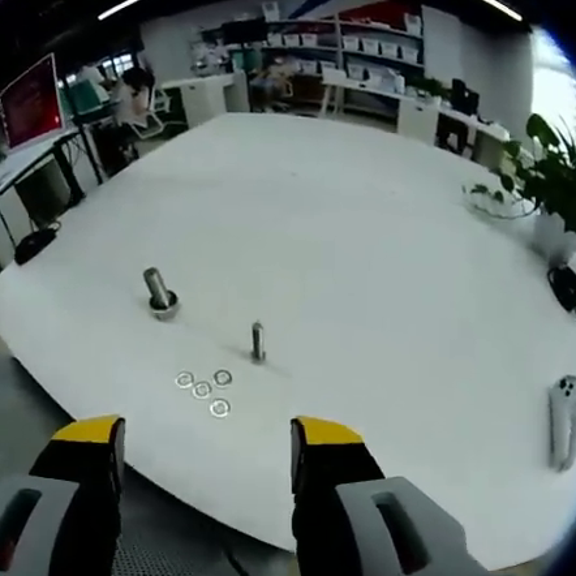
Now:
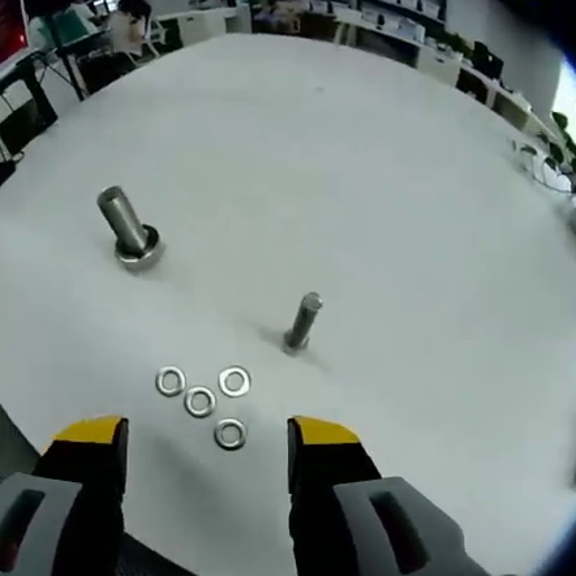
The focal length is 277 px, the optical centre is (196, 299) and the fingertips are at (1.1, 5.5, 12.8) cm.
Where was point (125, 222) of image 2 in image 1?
[159, 289]
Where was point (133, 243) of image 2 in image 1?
[162, 301]
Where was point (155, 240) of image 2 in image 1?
[175, 300]
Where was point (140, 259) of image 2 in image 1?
[165, 311]
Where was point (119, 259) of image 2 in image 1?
[151, 311]
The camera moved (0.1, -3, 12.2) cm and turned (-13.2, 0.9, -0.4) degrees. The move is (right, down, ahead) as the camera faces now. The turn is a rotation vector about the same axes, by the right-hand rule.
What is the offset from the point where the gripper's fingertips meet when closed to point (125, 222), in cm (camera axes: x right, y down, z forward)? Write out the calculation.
Same point in image 1: (159, 289)
Lens distortion: too large to triangulate
Estimated depth ≈ 17.2 cm
Right of the camera ≈ -4.6 cm
Down from the camera ≈ -5.1 cm
From the fingertips = (right, down, depth) - fingertips = (-4.6, -5.1, 17.2) - (1.1, 5.5, 12.8) = (-5.7, -10.6, 4.4) cm
Between the fingers? no
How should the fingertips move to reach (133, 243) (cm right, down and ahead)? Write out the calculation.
Same point in image 1: (162, 301)
Lens distortion: too large to triangulate
Estimated depth ≈ 18.9 cm
Right of the camera ≈ -4.4 cm
Down from the camera ≈ -4.0 cm
From the fingertips = (right, down, depth) - fingertips = (-4.4, -4.0, 18.9) - (1.1, 5.5, 12.8) = (-5.5, -9.5, 6.1) cm
Between the fingers? no
